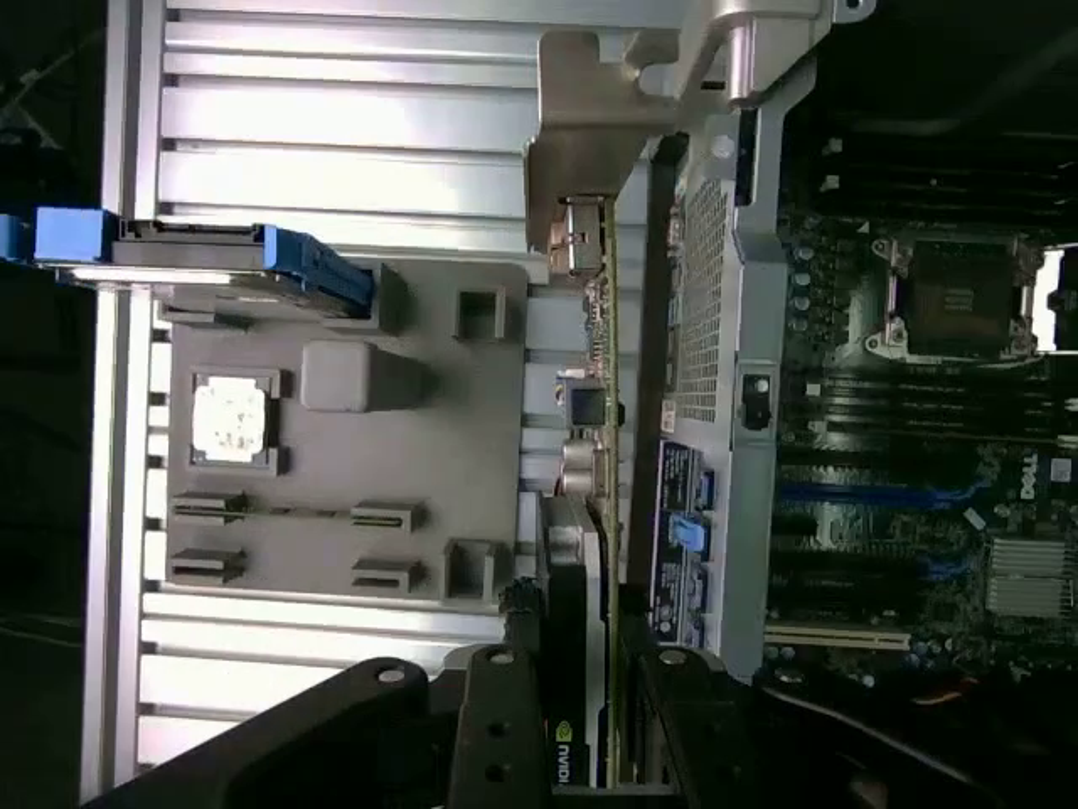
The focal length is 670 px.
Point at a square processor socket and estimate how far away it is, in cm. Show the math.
Pixel: (960, 287)
Edge pixels: (954, 357), (962, 244)
Span in pixels = √((962 − 954)² + (357 − 244)²) = 113 px
Actual span ≈ 6.5 cm
Distance = focal length × actual span ÷ span in pixels = 670 × 6.5 ÷ 113 = 38.5 cm
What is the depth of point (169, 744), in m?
0.426
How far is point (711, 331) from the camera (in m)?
0.277
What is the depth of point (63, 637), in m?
1.329
